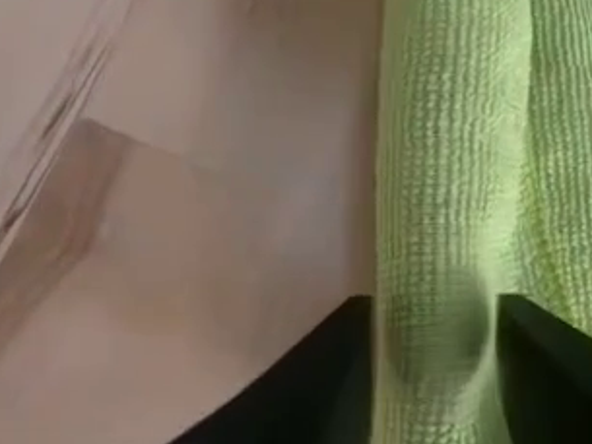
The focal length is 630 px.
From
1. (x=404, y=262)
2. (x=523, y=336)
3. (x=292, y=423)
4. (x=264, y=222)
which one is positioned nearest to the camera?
(x=292, y=423)

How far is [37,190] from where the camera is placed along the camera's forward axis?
0.123m

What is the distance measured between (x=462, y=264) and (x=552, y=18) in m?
0.068

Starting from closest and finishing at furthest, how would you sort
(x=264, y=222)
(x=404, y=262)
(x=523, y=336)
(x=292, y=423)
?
1. (x=292, y=423)
2. (x=523, y=336)
3. (x=404, y=262)
4. (x=264, y=222)

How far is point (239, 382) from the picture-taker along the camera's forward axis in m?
0.123

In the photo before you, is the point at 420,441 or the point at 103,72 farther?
the point at 103,72

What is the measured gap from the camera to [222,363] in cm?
12.3

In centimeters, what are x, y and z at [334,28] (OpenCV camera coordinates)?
(0.9, -4.2, 13.6)

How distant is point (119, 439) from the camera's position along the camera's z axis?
118 mm

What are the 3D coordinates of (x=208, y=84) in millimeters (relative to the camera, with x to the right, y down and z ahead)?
(-17, -28, 130)

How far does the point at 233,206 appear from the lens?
12.7 centimetres

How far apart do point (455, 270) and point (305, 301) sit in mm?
34

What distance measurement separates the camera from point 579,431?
6.8 centimetres

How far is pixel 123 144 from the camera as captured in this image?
12.6cm

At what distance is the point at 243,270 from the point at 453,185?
4.5cm

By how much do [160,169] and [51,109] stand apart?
0.076 feet

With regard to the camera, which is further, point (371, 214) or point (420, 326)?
point (371, 214)

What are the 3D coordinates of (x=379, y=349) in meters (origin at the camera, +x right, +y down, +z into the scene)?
(0.014, 0.022, 0.106)

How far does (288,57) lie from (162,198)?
0.130ft

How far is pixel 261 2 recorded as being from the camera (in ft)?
0.442

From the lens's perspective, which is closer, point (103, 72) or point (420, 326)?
point (420, 326)

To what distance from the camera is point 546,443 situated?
0.078m

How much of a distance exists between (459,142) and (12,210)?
0.082 m
